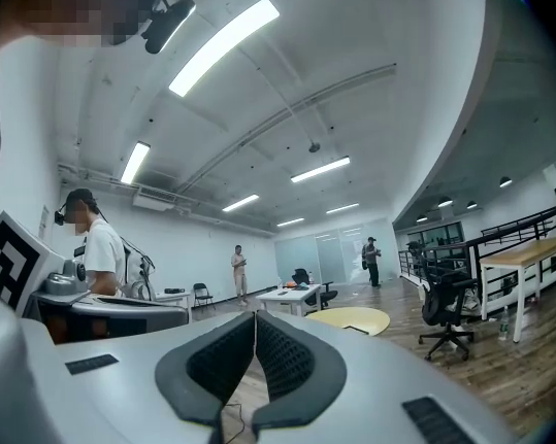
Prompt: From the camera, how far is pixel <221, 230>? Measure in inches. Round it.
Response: Roughly 215 inches from the viewpoint.

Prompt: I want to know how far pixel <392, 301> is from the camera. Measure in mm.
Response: Roughly 2841 millimetres from the viewpoint.

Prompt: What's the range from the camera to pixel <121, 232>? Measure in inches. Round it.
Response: The depth is 105 inches.

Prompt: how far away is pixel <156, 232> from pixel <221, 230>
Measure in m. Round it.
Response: approx 2.33 metres

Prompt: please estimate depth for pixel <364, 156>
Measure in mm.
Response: That's 4010 millimetres.

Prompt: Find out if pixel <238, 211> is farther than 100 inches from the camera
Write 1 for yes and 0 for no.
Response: 1

